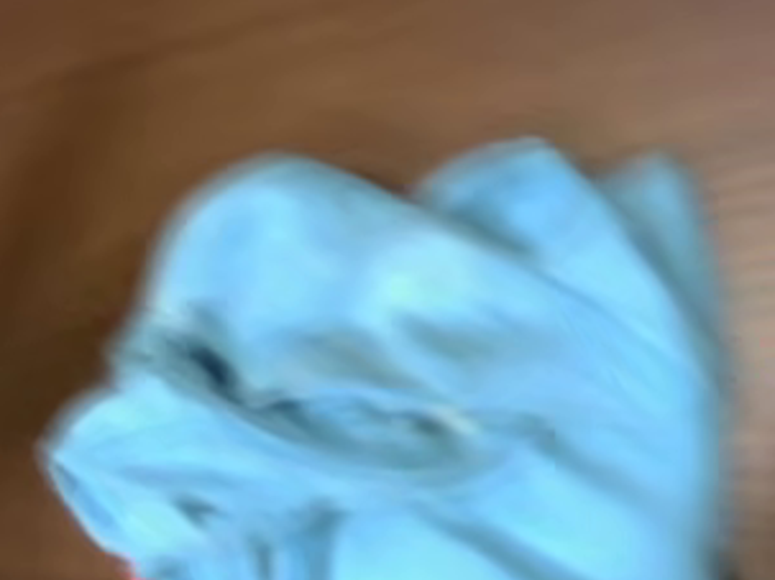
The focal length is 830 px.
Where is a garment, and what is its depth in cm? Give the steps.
Pixel: (387, 450)
Edge pixels: (50, 473), (719, 432)
Apparent size = √((719 - 50)² + (473 - 432)²) = 670 px
Physical size ≈ 27.0 cm
Depth = focal length × physical size / apparent size = 830 × 27.0 / 670 = 33.4 cm
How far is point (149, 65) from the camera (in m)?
0.441
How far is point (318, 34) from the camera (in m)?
0.395
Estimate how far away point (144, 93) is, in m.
0.441
